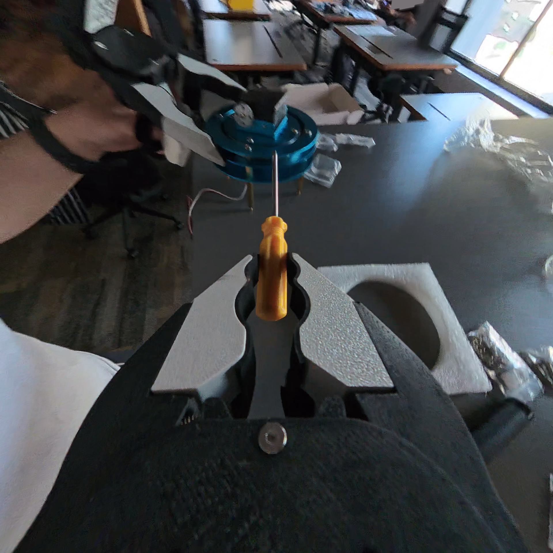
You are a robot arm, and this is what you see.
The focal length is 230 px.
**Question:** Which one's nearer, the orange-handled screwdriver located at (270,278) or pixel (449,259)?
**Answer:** The orange-handled screwdriver located at (270,278)

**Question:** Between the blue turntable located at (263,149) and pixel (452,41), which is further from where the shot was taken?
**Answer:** Pixel (452,41)

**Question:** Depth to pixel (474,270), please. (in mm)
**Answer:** About 253 millimeters

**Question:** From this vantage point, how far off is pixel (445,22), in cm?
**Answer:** About 216 centimeters

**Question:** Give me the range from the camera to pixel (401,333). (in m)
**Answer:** About 0.21 meters

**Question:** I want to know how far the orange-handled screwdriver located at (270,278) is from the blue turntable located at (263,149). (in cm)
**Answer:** About 15 centimeters

